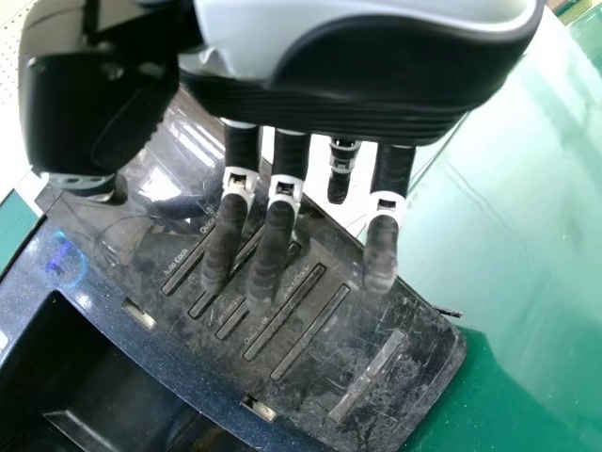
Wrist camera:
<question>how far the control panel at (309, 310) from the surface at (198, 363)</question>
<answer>Around 0.076 meters, point to point.</answer>
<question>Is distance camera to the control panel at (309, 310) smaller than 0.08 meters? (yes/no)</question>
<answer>no</answer>
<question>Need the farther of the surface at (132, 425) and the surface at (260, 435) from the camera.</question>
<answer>Probably the surface at (132, 425).</answer>
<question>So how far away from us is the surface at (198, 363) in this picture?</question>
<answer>Close to 0.180 meters.</answer>
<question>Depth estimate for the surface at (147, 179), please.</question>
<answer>Close to 0.164 meters.</answer>
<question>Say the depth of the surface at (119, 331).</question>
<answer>0.172 meters or so.</answer>
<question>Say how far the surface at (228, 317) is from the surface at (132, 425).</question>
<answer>They're about 0.405 meters apart.</answer>
